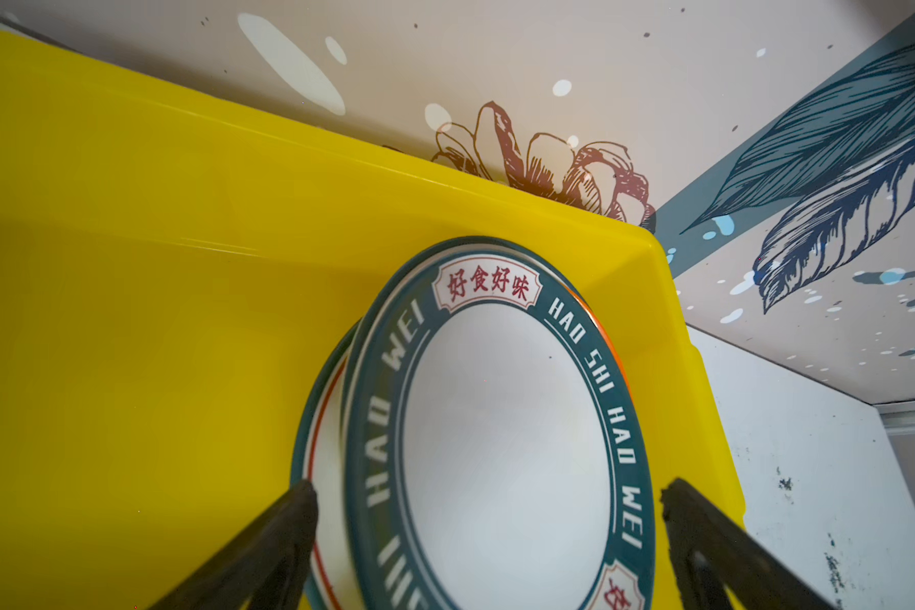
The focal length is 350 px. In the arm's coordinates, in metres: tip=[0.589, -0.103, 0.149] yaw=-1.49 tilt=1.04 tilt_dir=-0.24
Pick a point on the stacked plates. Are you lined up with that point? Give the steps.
Stacked plates: pixel (504, 424)
Where the gripper would land, going straight down: (425, 498)
Gap right in the picture ≈ 0.036 m
Gap up in the picture ≈ 0.028 m
Picture right, in the arm's axes = (cos(yaw), sin(yaw)) = (cos(-1.49), sin(-1.49)) = (0.081, -0.997)
Picture up, in the arm's axes = (-sin(yaw), cos(yaw)) = (0.997, 0.081)
Move = gap right × picture right + gap up × picture up = 0.036 × (0.081, -0.997) + 0.028 × (0.997, 0.081) = (0.031, -0.034) m
New position = tip + move = (0.589, -0.103) + (0.031, -0.034) = (0.620, -0.137) m
Distance to move = √(0.031² + (-0.034)²) = 0.046 m
Lined up (within 0.02 m)? 0.046 ≥ 0.02, so no
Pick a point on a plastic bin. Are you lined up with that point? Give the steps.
Plastic bin: pixel (159, 318)
Where the gripper would land, going straight down: (425, 498)
Gap right in the picture ≈ -0.120 m
Gap up in the picture ≈ 0.076 m
Picture right, in the arm's axes = (cos(yaw), sin(yaw)) = (cos(-1.49), sin(-1.49)) = (0.081, -0.997)
Picture up, in the arm's axes = (-sin(yaw), cos(yaw)) = (0.997, 0.081)
Move = gap right × picture right + gap up × picture up = -0.120 × (0.081, -0.997) + 0.076 × (0.997, 0.081) = (0.066, 0.126) m
New position = tip + move = (0.589, -0.103) + (0.066, 0.126) = (0.655, 0.023) m
Distance to move = √(0.066² + 0.126²) = 0.142 m
Lined up (within 0.02 m)? 0.142 ≥ 0.02, so no
